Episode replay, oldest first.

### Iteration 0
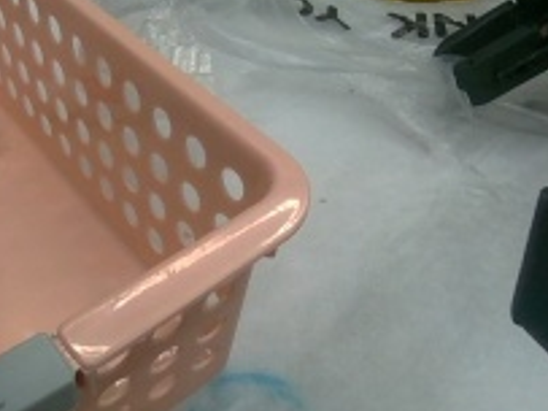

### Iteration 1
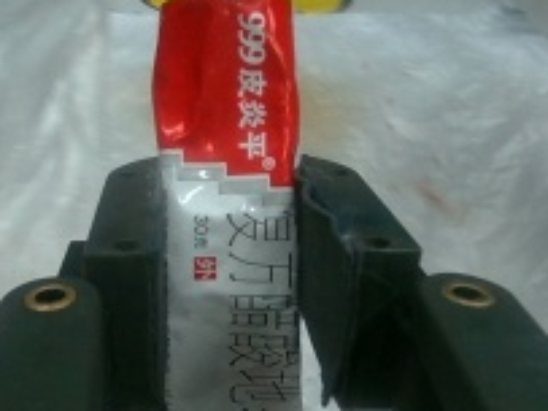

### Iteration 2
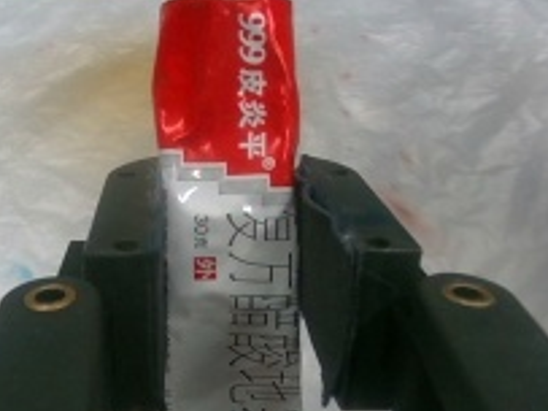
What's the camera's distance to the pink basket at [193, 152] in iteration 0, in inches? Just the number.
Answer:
6.1
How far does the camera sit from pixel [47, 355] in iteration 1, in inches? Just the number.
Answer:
2.4
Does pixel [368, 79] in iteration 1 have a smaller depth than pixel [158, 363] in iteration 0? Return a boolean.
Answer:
False
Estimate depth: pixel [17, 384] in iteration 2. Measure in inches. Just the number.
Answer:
2.3
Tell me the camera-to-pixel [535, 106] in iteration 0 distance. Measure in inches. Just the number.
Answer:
12.6
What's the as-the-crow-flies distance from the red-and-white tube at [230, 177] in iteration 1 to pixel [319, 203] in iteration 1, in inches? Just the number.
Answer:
0.5
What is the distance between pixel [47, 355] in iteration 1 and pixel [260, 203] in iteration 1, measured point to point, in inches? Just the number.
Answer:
1.6
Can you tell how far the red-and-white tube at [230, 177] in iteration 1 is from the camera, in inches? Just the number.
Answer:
3.5
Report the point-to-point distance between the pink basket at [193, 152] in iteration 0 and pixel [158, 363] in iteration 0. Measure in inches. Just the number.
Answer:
2.2
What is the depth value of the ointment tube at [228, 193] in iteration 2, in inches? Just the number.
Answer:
3.7
